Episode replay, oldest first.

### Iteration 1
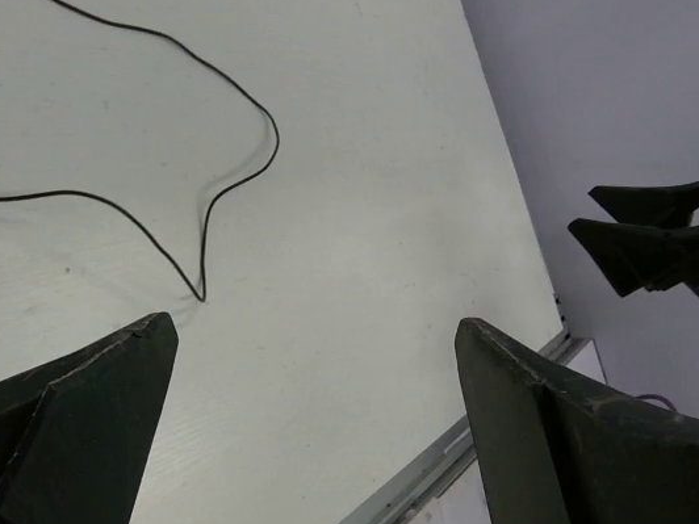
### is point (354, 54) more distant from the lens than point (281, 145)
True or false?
True


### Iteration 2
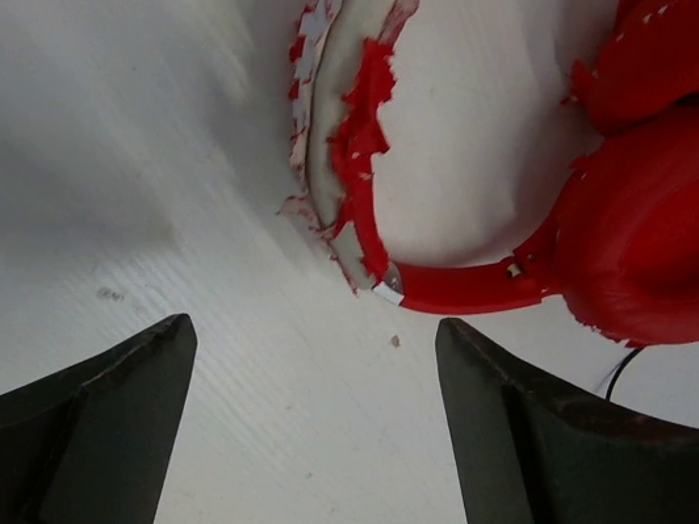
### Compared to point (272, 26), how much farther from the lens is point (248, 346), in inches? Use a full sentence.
The depth gap between point (272, 26) and the farther point (248, 346) is 1.8 in.

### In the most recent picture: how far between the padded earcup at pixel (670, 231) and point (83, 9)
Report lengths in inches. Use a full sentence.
Taking depth into account, the padded earcup at pixel (670, 231) and point (83, 9) are 8.2 in apart.

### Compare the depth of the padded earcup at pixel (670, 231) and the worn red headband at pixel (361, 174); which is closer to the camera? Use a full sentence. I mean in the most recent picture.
Of the padded earcup at pixel (670, 231) and the worn red headband at pixel (361, 174), the camera is closer to the worn red headband.


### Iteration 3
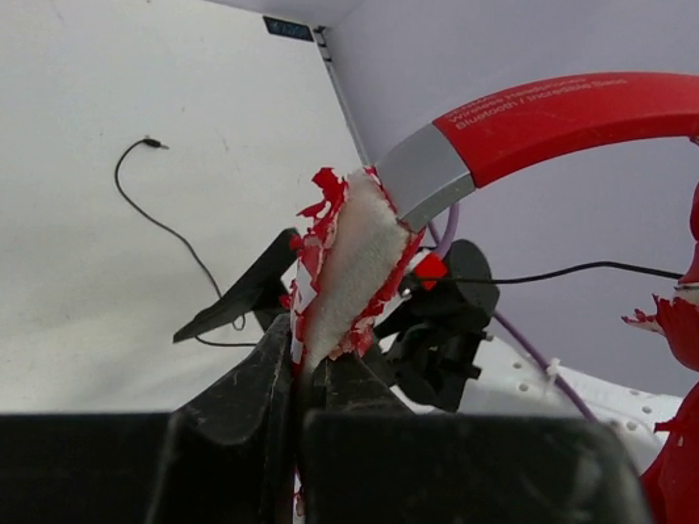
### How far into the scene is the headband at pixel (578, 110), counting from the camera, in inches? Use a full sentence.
The photo places the headband at pixel (578, 110) at a depth of 3.6 in.

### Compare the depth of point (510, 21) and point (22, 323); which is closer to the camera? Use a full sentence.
Between point (510, 21) and point (22, 323), the one that comes first in depth is point (22, 323).

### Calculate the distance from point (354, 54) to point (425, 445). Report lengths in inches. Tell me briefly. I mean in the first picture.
distance from point (354, 54) to point (425, 445) is roughly 16.2 in


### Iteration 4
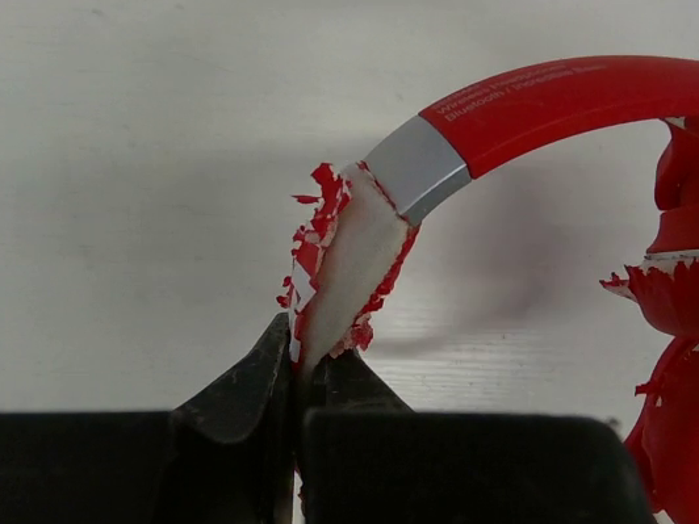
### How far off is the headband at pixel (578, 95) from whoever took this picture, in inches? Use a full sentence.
Measured from the camera, the headband at pixel (578, 95) is 3.8 in away.

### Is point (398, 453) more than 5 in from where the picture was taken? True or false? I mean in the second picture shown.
True


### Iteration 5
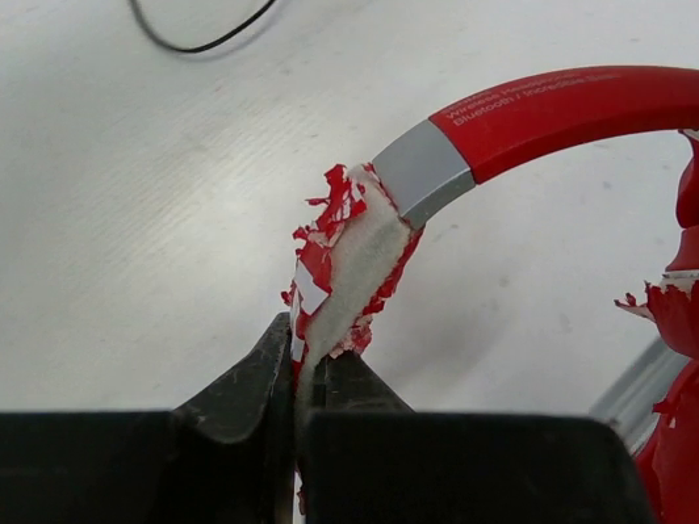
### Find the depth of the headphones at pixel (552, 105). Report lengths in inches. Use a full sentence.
The headphones at pixel (552, 105) lie at roughly 3.7 in from the camera.

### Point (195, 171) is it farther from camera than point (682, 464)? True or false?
True

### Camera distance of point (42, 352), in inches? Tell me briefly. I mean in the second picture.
The camera sees point (42, 352) at a depth of 6.6 in.

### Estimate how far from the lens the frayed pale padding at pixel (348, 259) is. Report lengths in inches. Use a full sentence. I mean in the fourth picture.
From where the picture was taken, the frayed pale padding at pixel (348, 259) is about 3.8 in away.

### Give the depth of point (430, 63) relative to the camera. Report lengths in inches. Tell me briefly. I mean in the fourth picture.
The depth of point (430, 63) is 10.2 in.

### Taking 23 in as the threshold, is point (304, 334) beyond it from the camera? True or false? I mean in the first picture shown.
False

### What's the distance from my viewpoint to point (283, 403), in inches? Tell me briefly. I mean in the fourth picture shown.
Along the camera's viewing axis, point (283, 403) is 3.5 in out.

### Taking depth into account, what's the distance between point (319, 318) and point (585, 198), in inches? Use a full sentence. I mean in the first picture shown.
The real-world distance between point (319, 318) and point (585, 198) is approximately 21.9 in.

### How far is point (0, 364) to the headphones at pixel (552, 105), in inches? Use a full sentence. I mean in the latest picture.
distance from point (0, 364) to the headphones at pixel (552, 105) is roughly 10.4 in

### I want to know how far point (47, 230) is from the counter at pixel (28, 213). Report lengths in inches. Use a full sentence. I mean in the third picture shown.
The counter at pixel (28, 213) lies at a distance from point (47, 230) of about 0.9 in.

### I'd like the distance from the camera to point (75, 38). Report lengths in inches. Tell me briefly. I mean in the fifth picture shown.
The photo places point (75, 38) at a depth of 9.9 in.

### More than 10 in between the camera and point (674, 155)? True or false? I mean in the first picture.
True

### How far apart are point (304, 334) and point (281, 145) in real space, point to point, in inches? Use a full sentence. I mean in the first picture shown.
In the real scene, point (304, 334) and point (281, 145) are separated by 6.5 in, point to point.

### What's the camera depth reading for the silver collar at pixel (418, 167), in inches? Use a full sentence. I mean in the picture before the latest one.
From the lens, the silver collar at pixel (418, 167) is about 3.7 in away.

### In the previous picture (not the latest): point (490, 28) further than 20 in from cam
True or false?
False

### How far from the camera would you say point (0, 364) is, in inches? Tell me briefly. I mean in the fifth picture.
Looking through the camera, point (0, 364) is about 9.4 in away.

